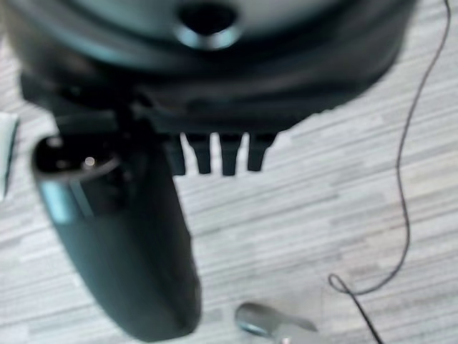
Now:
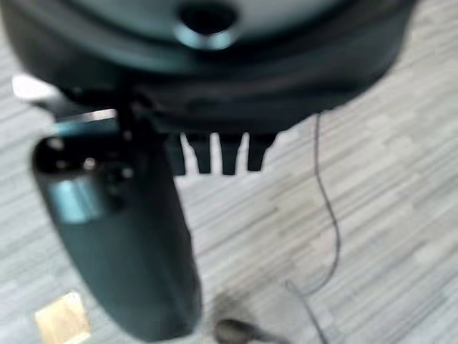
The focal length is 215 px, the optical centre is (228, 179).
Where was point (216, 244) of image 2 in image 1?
[264, 218]
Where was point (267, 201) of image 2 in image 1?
[327, 186]
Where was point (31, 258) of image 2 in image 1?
hidden
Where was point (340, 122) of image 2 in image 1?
[443, 109]
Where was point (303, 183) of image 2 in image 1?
[376, 174]
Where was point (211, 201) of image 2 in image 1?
[267, 175]
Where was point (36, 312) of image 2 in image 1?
hidden
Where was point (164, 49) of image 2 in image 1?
on the gripper
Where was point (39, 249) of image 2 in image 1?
hidden
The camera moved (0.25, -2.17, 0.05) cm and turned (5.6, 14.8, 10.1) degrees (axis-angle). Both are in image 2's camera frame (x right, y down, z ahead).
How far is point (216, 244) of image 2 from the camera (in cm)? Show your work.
Same point in image 1: (264, 218)
Lens distortion: small
Corrected for the turn = (264, 218) rotated by (-5.6, -14.8, -10.1) degrees = (217, 237)
Shift in y = 237 - 244 = -7 px, too small to triangulate
Depth by eye ≈ 64.2 cm
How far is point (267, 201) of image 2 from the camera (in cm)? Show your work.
Same point in image 1: (327, 186)
Lens distortion: small
Corrected for the turn = (327, 186) rotated by (-5.6, -14.8, -10.1) degrees = (268, 194)
Shift in y = 194 - 201 = -7 px, too small to triangulate
Depth by eye ≈ 68.0 cm
